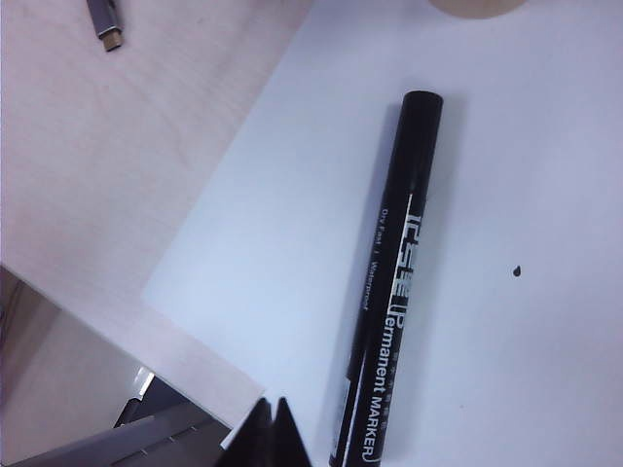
**Question:** I need to know whether the marker located at (360, 438) is less than 100 mm from the hand's fingertips. Return a boolean.
**Answer:** True

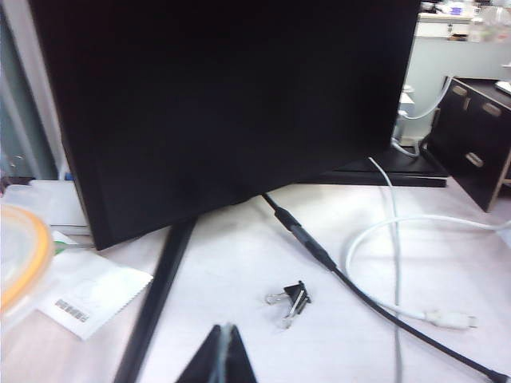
**Question:** I need to know whether the black monitor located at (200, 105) is less than 300 mm from the hand's fingertips. Return a boolean.
**Answer:** True

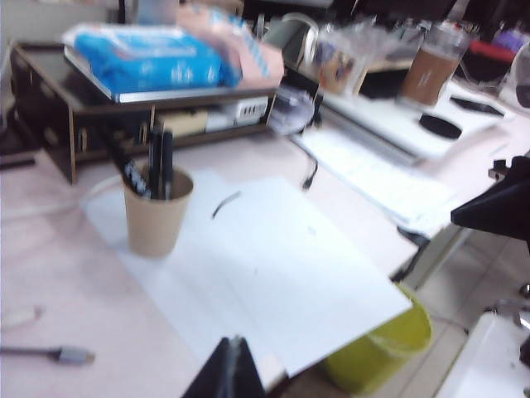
**Question:** I need to know whether the white paper sheet located at (266, 273) is less than 800 mm from the hand's fingertips. Return a boolean.
**Answer:** True

